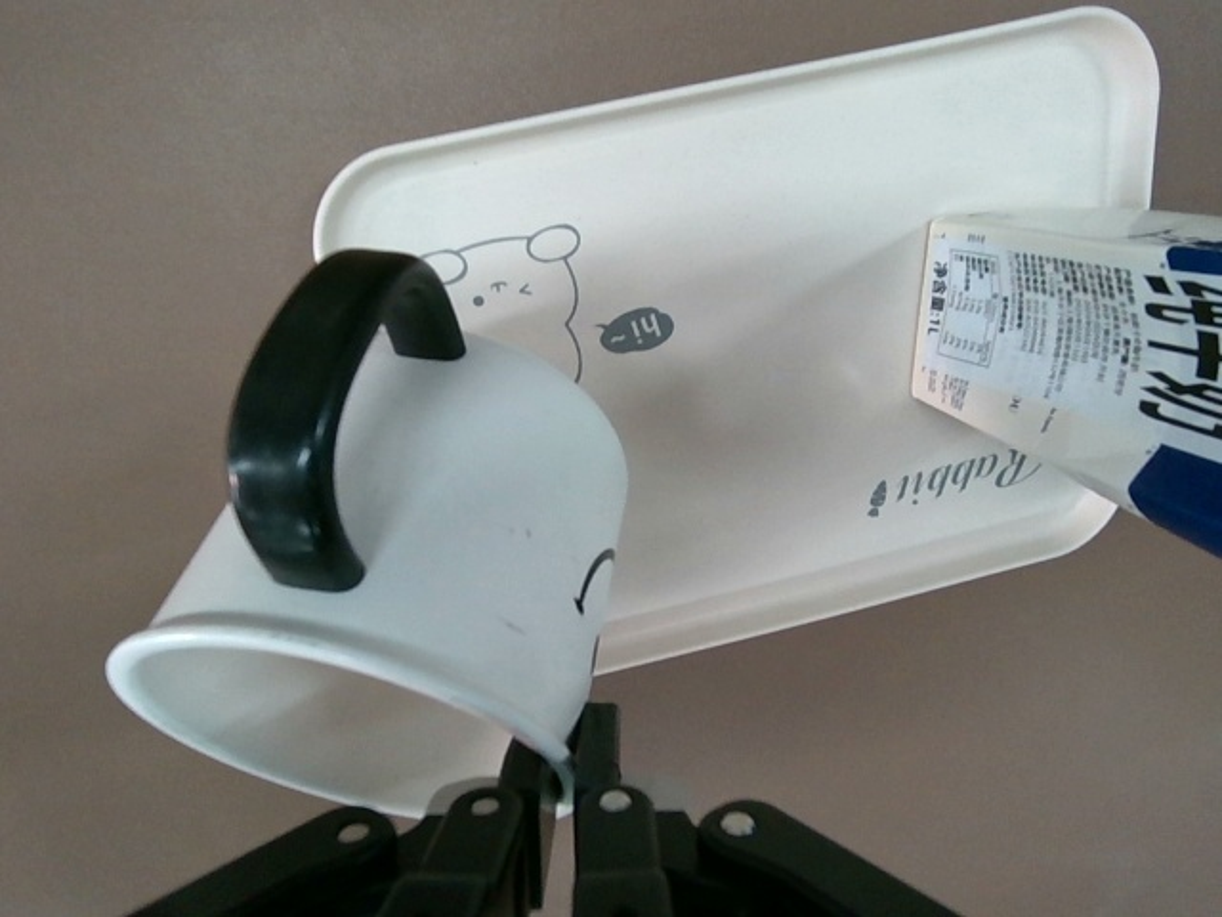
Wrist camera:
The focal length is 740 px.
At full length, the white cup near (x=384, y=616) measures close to 109 mm.
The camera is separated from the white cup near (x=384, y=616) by 110 mm.
